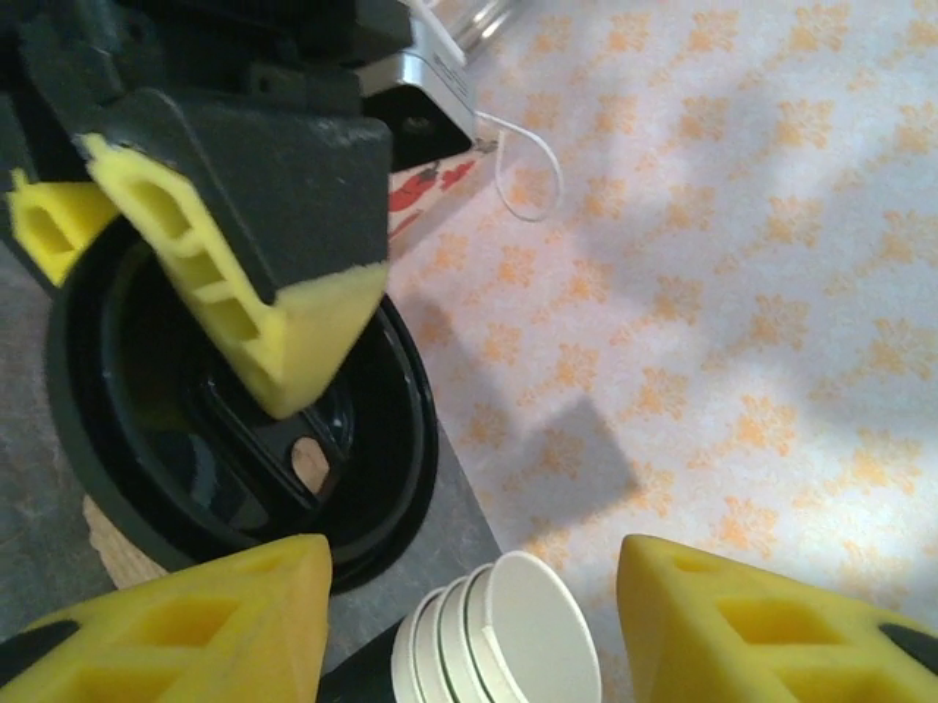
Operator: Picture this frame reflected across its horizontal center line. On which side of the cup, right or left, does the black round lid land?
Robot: left
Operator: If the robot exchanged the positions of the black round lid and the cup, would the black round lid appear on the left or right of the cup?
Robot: right
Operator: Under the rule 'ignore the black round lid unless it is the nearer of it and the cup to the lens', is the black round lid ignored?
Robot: no
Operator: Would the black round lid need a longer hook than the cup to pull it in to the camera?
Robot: no
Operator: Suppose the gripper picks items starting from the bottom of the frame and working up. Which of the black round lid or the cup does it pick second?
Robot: the black round lid
